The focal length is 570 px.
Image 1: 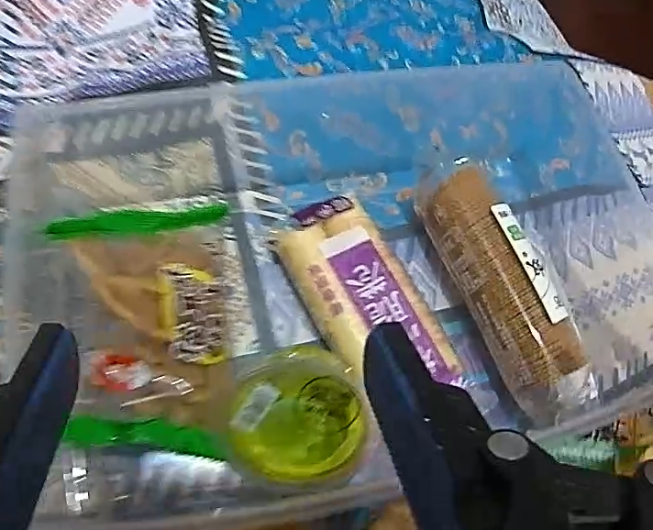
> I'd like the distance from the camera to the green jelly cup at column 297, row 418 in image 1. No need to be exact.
0.19 m
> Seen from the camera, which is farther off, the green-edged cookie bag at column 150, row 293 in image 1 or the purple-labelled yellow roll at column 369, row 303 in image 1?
The purple-labelled yellow roll
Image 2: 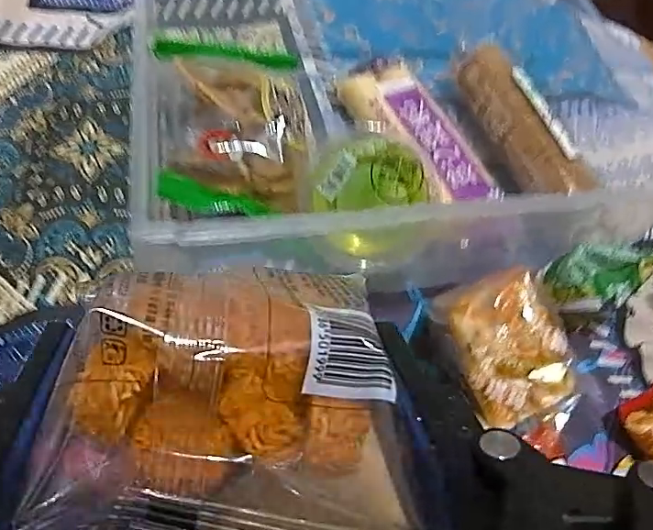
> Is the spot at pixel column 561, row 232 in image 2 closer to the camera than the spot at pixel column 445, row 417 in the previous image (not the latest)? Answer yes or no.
No
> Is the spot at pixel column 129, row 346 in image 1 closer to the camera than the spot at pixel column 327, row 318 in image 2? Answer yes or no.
No
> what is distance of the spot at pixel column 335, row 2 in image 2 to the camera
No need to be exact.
0.34 m
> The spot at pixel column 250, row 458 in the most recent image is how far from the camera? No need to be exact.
0.09 m
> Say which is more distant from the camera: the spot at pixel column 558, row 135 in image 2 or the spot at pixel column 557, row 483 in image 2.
The spot at pixel column 558, row 135 in image 2
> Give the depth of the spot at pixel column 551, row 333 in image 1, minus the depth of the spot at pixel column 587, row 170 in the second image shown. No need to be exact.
-0.04 m
